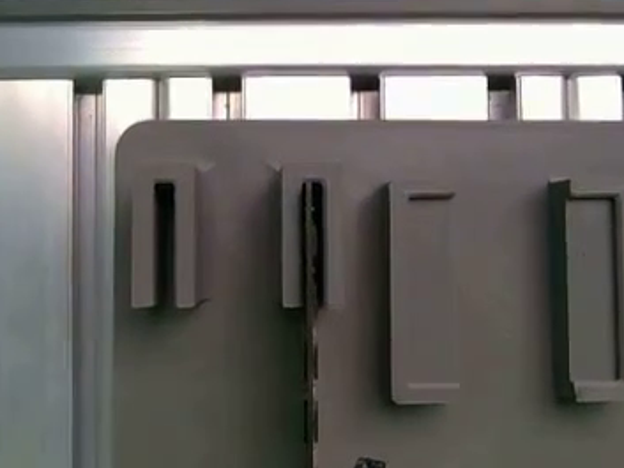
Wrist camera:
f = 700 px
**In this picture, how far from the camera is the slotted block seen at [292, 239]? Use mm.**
The depth is 169mm.

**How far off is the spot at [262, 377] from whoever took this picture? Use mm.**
Roughly 191mm from the viewpoint.

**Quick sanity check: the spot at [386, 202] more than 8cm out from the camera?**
Yes.

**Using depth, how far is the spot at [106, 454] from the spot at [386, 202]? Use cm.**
That's roughly 10.3cm.

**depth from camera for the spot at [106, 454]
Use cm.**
The camera is 19.1cm from the spot at [106, 454].

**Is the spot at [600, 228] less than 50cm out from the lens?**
Yes.

